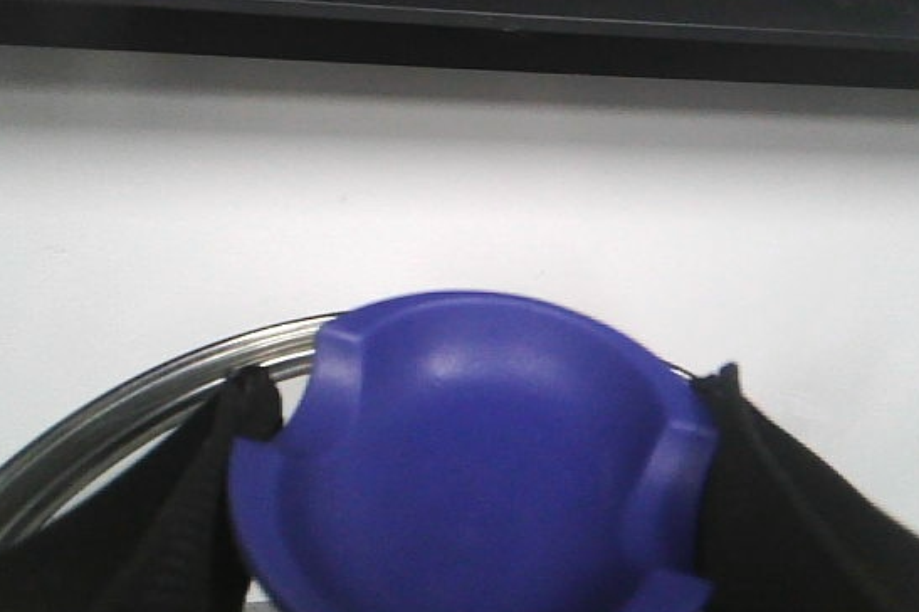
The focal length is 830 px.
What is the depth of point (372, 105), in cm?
38.3
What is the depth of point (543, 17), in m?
0.319
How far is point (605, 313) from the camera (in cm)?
43.9
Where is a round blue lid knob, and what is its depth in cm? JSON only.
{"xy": [489, 463], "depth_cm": 11.1}
